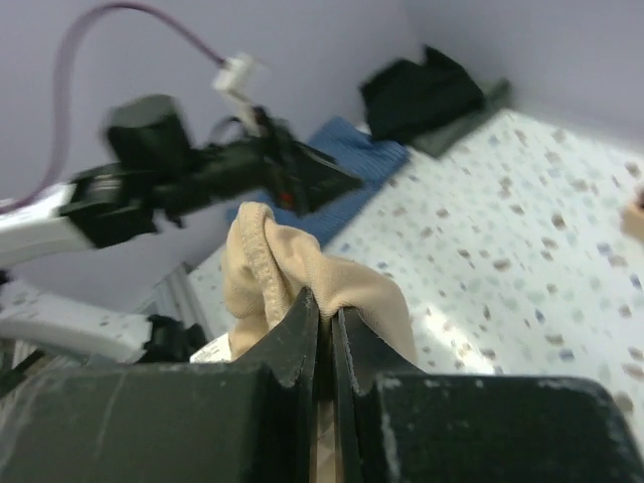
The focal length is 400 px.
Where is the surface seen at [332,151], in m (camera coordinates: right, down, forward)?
(0.005, -0.210, 0.866)

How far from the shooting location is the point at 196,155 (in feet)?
1.291

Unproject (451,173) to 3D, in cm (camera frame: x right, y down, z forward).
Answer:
(21.8, -13.3, 71.1)

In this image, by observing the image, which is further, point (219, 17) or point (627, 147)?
point (219, 17)

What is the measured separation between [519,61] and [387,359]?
2.498 ft

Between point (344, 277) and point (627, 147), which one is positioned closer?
point (344, 277)

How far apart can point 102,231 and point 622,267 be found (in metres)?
0.612

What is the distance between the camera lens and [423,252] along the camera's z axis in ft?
2.124

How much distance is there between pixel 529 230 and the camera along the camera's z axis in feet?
1.909

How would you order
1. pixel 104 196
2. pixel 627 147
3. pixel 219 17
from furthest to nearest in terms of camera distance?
pixel 219 17
pixel 627 147
pixel 104 196

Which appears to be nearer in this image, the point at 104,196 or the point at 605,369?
the point at 104,196

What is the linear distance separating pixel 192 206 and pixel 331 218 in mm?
373

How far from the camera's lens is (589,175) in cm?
58.6

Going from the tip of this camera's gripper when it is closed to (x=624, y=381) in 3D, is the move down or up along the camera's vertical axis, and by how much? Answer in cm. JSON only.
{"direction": "down", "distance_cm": 13.1}

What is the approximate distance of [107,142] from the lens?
354 mm

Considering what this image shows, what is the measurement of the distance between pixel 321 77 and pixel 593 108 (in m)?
0.513

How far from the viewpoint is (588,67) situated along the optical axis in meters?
0.581

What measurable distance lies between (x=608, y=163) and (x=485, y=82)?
294 millimetres

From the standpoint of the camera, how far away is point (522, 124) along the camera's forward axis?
69.8 cm

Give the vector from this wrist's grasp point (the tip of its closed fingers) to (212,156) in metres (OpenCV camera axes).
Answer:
(-0.117, -0.110, 0.251)

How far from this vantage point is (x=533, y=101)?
2.327ft

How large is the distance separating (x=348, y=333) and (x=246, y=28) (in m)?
0.775

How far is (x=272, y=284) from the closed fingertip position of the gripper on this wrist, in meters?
0.021

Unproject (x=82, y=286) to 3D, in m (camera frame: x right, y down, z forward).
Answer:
(-0.530, 0.083, 0.838)

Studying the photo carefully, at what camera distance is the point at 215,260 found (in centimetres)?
88.4

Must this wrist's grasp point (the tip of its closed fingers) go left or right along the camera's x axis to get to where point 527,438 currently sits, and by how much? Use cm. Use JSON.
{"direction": "right", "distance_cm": 1.7}

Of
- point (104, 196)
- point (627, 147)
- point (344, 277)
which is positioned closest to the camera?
point (344, 277)
